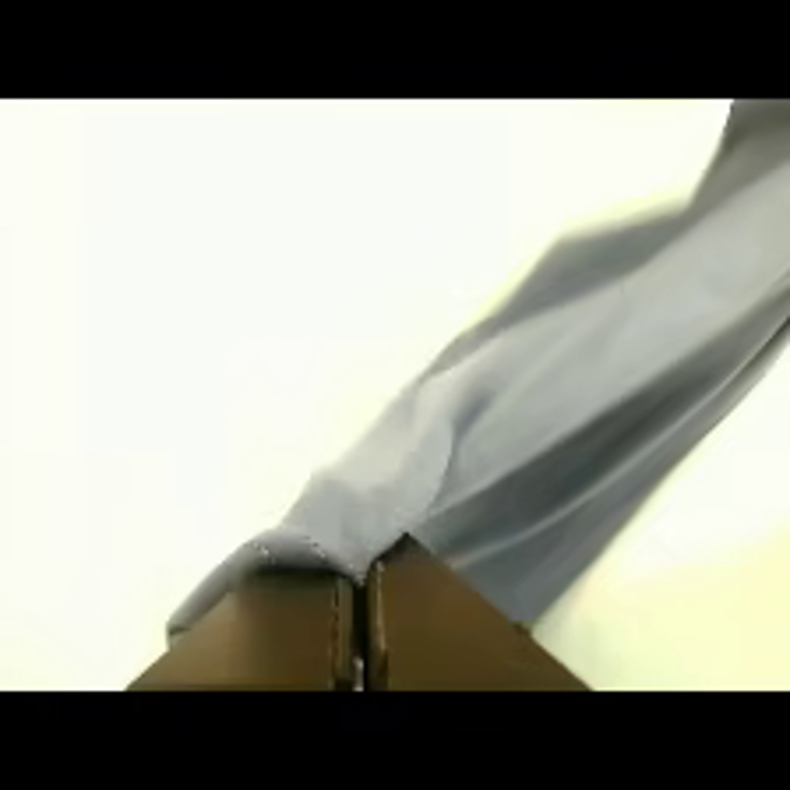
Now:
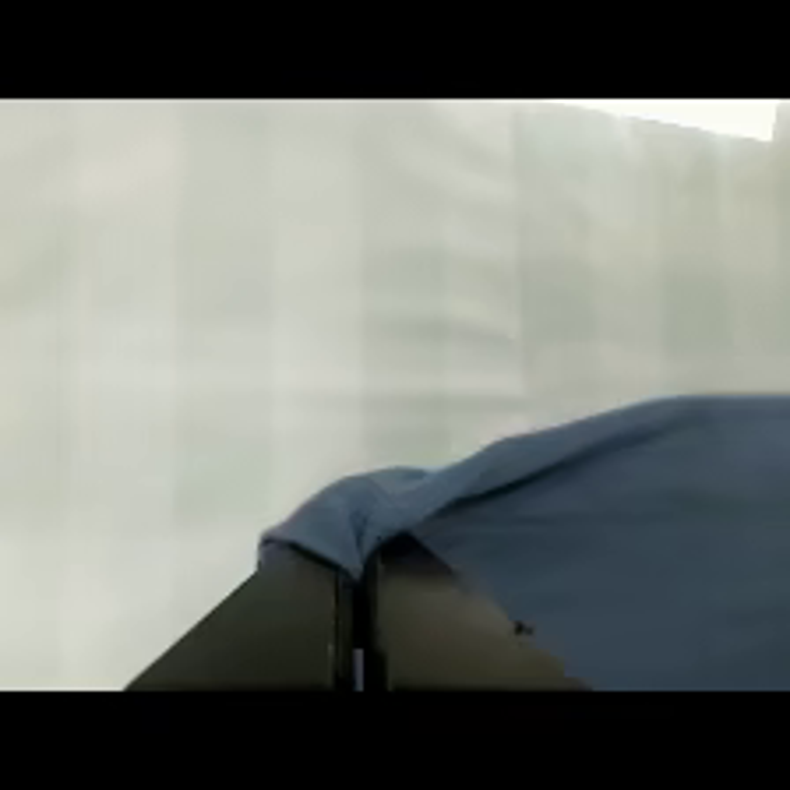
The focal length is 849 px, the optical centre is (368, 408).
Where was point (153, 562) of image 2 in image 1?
out of view
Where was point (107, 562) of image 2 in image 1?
out of view
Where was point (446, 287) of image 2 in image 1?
out of view
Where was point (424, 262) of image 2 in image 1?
out of view
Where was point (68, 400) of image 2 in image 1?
out of view
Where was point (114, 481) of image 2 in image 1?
out of view
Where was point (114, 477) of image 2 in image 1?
out of view
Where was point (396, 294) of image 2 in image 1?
out of view
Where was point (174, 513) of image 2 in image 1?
out of view
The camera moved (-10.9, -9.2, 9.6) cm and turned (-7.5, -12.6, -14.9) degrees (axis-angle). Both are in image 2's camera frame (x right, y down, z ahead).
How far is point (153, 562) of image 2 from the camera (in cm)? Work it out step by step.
In image 1: out of view, so can't triangulate
Depth ≈ 31.5 cm
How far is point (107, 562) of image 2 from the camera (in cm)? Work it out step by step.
In image 1: out of view, so can't triangulate
Depth ≈ 31.1 cm
